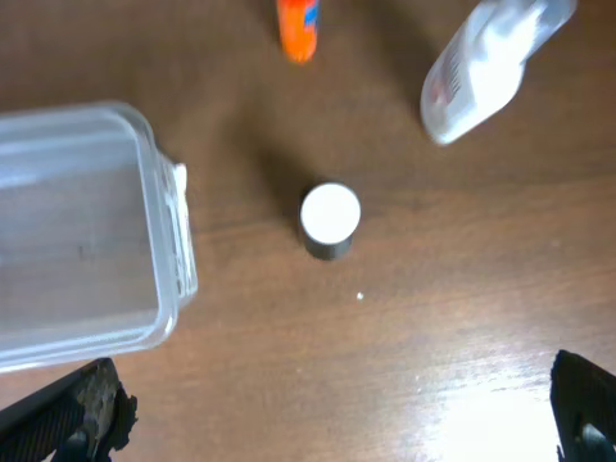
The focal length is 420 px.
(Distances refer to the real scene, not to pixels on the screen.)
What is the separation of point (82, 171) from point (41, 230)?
0.06m

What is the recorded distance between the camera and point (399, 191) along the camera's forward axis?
324 mm

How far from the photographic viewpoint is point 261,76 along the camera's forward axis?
32.5cm

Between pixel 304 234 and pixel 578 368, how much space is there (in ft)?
0.51

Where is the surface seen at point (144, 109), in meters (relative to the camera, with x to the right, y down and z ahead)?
(-0.126, -0.094, 0.324)

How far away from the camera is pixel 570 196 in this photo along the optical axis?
0.33 metres

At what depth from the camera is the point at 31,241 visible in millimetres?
321

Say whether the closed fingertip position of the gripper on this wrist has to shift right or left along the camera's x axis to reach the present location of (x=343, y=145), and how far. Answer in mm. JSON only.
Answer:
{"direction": "right", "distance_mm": 25}

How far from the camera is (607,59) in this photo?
328 mm

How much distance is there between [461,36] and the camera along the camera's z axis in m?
0.24

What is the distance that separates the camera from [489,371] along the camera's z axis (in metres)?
0.32

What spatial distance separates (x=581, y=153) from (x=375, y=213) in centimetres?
17.5

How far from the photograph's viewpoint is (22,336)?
1.047 feet

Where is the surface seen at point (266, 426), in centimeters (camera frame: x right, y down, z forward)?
(-3.2, 15.0, 32.0)

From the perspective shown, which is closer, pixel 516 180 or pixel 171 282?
pixel 171 282

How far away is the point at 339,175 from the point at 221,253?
0.11 m

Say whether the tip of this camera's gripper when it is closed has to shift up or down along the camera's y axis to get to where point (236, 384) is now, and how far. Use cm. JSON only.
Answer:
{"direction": "down", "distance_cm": 8.3}

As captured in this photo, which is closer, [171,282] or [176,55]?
[171,282]

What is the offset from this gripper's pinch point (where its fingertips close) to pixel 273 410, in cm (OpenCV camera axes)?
(-2.8, 10.3, 22.5)

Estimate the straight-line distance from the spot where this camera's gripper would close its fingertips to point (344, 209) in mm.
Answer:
124

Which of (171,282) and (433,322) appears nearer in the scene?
(171,282)

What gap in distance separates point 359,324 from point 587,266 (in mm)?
188

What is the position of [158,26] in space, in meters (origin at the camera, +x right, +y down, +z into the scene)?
(-0.116, -0.160, 0.325)

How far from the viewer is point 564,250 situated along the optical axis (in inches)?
12.79

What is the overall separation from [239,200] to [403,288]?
0.473ft
